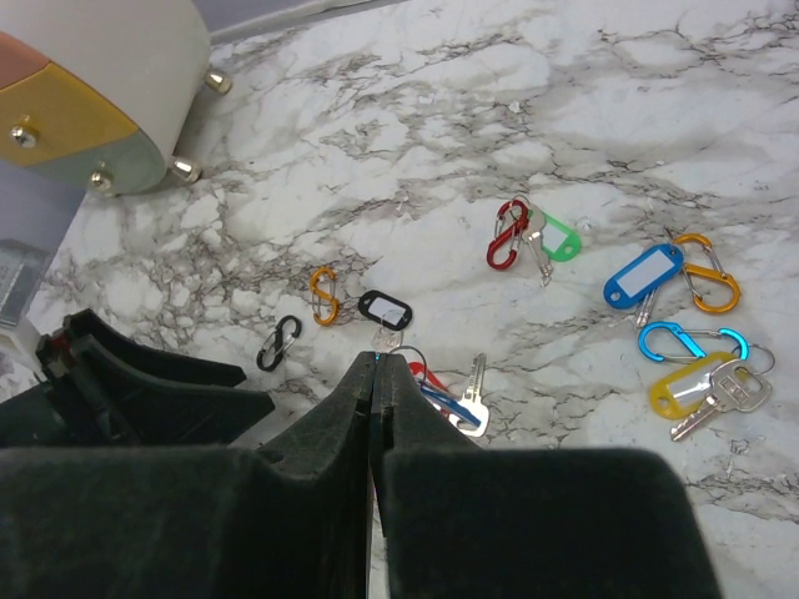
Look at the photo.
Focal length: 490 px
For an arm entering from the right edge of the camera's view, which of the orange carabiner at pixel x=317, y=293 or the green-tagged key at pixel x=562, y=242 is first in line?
The green-tagged key

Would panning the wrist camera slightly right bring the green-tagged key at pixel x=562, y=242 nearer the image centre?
Yes

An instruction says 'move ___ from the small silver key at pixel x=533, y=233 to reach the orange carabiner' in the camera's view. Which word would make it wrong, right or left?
Right

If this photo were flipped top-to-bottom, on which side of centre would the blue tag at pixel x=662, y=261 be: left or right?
Right

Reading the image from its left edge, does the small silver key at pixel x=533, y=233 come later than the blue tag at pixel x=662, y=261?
No

